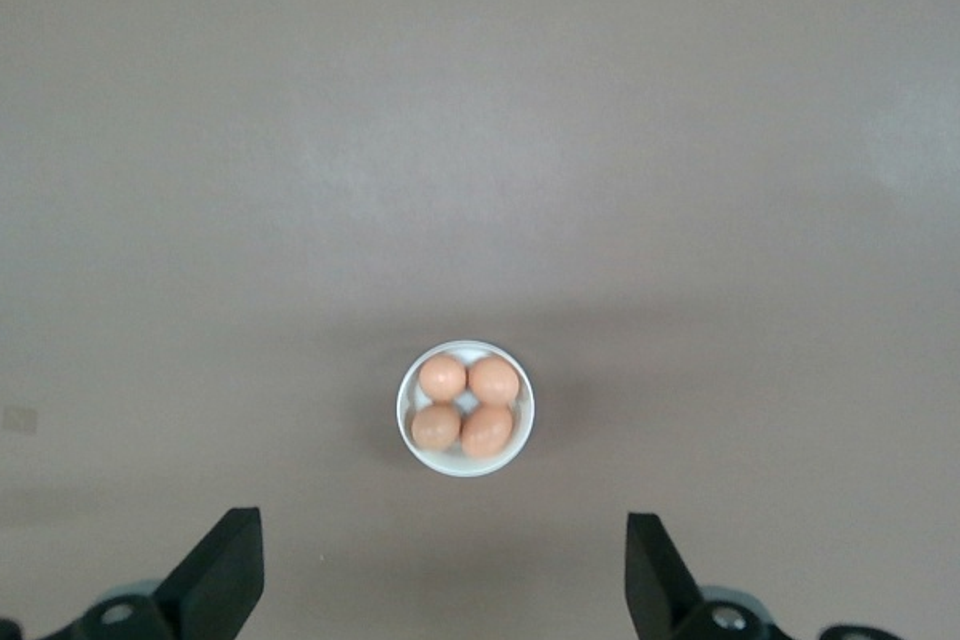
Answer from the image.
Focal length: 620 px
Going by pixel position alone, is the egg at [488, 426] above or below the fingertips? above
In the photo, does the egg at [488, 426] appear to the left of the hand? no
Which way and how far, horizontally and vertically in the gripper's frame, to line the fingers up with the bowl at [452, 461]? left: 2 cm and down: 13 cm
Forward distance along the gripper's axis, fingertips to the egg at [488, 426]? around 37 cm
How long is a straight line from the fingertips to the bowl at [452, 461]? around 40 cm
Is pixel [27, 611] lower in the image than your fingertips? yes
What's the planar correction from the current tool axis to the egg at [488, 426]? right: 1 cm and down: 9 cm
